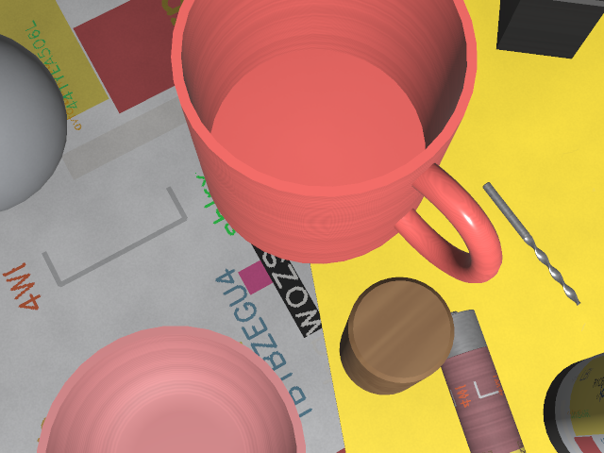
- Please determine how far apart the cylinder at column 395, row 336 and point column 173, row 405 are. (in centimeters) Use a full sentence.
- Between the cylinder at column 395, row 336 and point column 173, row 405, the distance is 9.5 cm.
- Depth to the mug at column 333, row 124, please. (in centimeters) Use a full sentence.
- In this image, the depth of the mug at column 333, row 124 is roughly 33.7 cm.
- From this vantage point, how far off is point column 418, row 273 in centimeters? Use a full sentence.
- The camera sees point column 418, row 273 at a depth of 32.6 cm.
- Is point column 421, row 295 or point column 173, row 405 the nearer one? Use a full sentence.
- In this photo, of point column 421, row 295 and point column 173, row 405, the one closer to the camera is point column 421, row 295.
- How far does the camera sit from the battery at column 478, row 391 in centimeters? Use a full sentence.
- From where the picture was taken, the battery at column 478, row 391 is about 29.6 cm away.
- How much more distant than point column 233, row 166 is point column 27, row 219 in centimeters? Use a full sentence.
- Subtracting the depth of point column 233, row 166 from that of point column 27, row 219 gives 8.9 cm.
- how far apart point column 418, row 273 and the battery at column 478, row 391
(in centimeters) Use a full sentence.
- In the real scene, point column 418, row 273 and the battery at column 478, row 391 are separated by 5.2 cm, point to point.
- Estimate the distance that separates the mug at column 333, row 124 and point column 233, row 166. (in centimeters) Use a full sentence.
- Going straight from the mug at column 333, row 124 to point column 233, row 166 covers 10.2 cm.
